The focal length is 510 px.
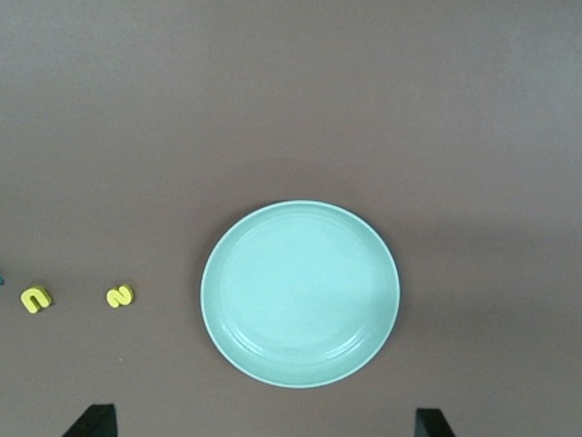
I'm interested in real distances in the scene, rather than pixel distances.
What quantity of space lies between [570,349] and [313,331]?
289 millimetres

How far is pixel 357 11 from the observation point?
1.535ft

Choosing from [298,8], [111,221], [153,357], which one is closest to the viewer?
[298,8]

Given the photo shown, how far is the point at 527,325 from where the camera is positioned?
0.540m

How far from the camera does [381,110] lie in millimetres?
488

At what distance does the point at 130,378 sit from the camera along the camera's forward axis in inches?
21.54

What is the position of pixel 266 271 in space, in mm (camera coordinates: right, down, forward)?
(-25, 54, 518)

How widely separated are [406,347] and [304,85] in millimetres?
295

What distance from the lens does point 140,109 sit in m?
0.484

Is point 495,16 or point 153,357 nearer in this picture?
point 495,16

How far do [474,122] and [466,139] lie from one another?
18 millimetres

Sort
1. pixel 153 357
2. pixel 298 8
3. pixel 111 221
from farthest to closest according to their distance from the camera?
1. pixel 153 357
2. pixel 111 221
3. pixel 298 8

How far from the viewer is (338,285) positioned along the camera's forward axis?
523 millimetres

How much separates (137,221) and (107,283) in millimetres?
74

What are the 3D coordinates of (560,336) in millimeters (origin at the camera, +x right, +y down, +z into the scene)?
(297, 131, 543)

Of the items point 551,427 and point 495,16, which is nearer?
point 495,16

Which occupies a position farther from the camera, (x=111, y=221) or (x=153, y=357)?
(x=153, y=357)

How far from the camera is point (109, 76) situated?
0.477m

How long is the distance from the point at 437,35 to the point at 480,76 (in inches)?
2.25

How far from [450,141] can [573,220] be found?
15.8 centimetres

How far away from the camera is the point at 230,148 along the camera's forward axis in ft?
1.621

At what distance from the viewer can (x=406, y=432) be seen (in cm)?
56.6

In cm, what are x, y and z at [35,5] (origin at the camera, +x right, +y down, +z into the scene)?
(-22.8, -19.0, 46.2)
